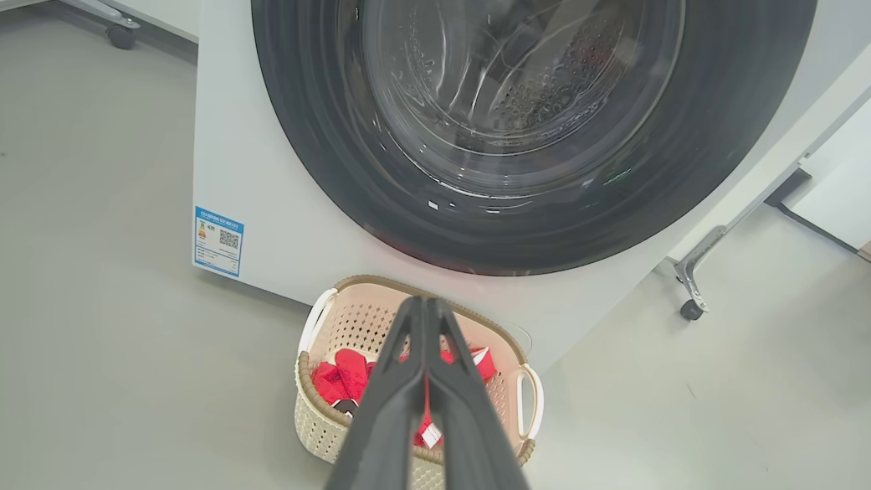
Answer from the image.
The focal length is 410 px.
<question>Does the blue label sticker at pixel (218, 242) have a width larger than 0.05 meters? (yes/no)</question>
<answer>Yes</answer>
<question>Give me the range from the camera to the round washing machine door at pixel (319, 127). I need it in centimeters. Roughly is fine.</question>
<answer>Around 42 centimeters</answer>
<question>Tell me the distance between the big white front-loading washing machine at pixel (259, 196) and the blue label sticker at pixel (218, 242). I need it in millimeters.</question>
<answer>Around 113 millimeters</answer>
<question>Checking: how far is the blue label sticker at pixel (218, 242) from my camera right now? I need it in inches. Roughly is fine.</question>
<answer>Around 22 inches</answer>
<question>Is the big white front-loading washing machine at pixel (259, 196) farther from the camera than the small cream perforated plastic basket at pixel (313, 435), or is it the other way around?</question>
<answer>The big white front-loading washing machine</answer>
